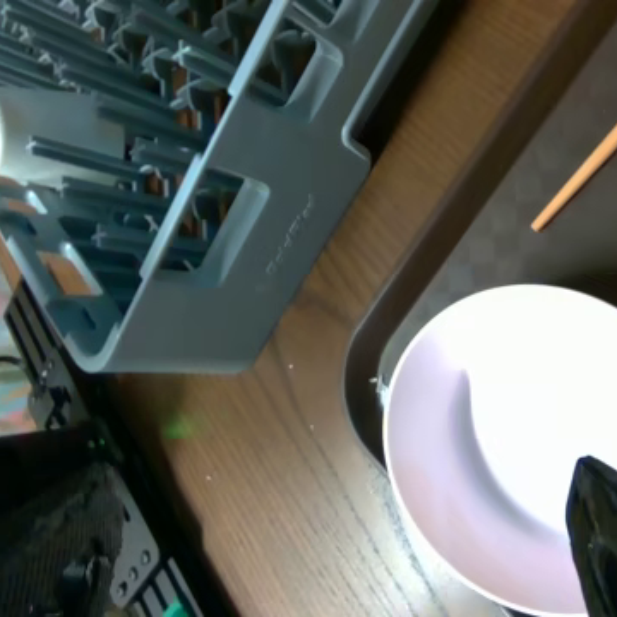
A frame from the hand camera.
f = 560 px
How far apart sideways are the gripper tips and the white bowl near column 537, row 383, and in what direction?
a) 88 mm left
b) 88 mm right
-> b) 88 mm right
Along the gripper's pointing direction, would the white bowl near column 537, row 383 lie beyond a 60 mm advance?
a) No
b) Yes
-> b) Yes
